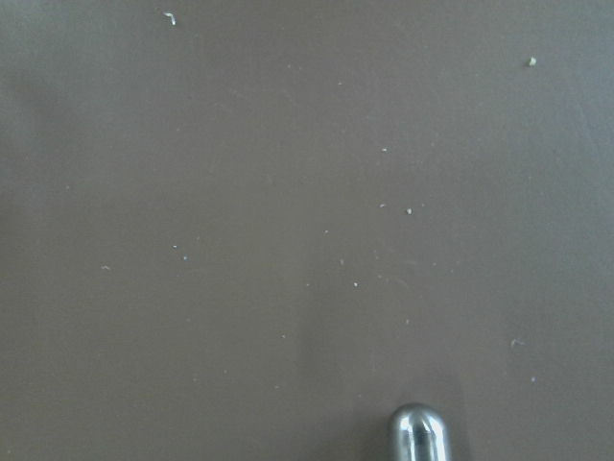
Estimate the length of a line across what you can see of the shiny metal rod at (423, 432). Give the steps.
Physical size ≈ 2.3 cm
Endpoints: (389, 432), (446, 432)
Apparent size = 446 - 389 = 57 px
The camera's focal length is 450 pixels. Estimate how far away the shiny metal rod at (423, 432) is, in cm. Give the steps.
Distance from the camera = focal length * physical size / apparent size = 450 * 2.3 / 57 = 18.2 cm
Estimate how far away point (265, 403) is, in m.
0.19
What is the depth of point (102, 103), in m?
0.21
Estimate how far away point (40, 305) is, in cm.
19.7
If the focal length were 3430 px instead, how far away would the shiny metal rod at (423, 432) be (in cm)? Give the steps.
Distance from the camera = focal length * physical size / apparent size = 3430 * 2.3 / 57 = 138.4 cm
